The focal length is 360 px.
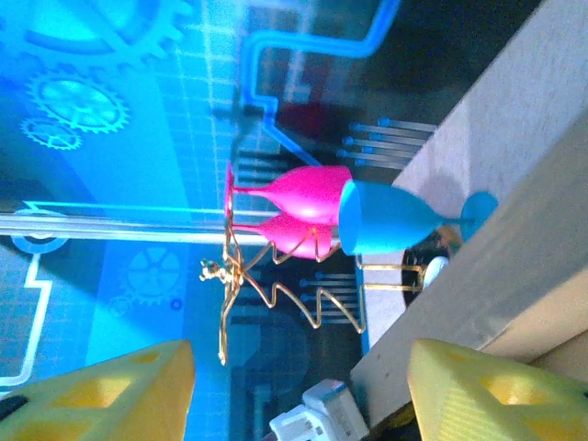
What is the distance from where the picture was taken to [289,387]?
2.597 ft

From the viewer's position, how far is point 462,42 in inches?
15.72

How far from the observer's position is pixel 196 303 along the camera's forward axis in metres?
0.82

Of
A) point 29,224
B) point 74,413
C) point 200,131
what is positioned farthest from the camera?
point 29,224

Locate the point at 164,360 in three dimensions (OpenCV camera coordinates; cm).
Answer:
(-2.8, 3.0, 7.8)

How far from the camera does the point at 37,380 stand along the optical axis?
2.344 feet

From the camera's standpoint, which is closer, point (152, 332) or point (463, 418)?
point (463, 418)

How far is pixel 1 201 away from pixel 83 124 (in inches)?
15.50

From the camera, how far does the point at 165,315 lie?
0.80m

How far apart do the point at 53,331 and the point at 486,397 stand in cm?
89.9

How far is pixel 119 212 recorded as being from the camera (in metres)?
0.81

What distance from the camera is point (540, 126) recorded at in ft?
1.15

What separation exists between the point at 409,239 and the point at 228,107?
303 mm

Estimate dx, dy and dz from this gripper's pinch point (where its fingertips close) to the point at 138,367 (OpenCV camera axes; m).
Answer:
(-0.034, -0.005, -0.018)

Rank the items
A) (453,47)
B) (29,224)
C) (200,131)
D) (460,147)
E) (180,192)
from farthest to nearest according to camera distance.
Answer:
(29,224) > (180,192) > (200,131) > (460,147) > (453,47)

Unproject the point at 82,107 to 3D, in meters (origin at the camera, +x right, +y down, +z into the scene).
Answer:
(-0.298, -0.163, 0.498)

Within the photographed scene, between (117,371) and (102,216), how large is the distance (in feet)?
2.81

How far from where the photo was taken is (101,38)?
15.61 inches

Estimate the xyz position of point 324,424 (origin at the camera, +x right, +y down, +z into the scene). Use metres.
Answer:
(0.020, 0.138, 0.247)

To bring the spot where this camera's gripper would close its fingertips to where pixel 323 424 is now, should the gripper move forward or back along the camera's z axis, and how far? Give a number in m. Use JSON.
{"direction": "forward", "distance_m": 0.154}

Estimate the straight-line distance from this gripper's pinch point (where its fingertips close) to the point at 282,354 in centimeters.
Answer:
76.7

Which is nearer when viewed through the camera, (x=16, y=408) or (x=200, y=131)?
(x=16, y=408)

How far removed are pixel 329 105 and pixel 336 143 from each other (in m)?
0.09

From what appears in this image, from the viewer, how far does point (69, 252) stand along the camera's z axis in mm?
815

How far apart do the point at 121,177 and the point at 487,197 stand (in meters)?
0.61

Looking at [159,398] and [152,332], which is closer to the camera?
[159,398]

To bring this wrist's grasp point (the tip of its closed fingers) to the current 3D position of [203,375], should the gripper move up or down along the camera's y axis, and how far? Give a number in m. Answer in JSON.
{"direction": "down", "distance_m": 0.291}
